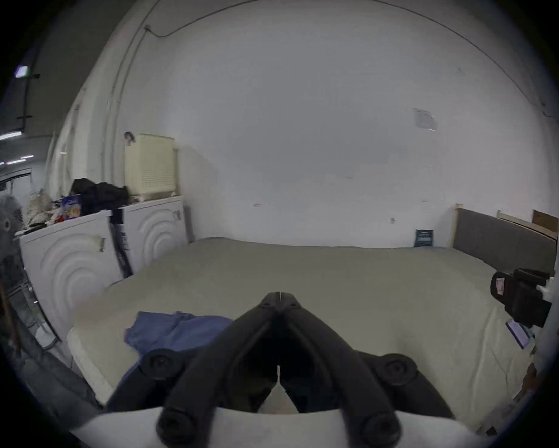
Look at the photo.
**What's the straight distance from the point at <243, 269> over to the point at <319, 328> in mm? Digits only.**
765

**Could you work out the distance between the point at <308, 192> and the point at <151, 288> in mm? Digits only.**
1050

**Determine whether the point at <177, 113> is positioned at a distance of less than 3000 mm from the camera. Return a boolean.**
True

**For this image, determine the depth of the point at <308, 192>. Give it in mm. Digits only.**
1129

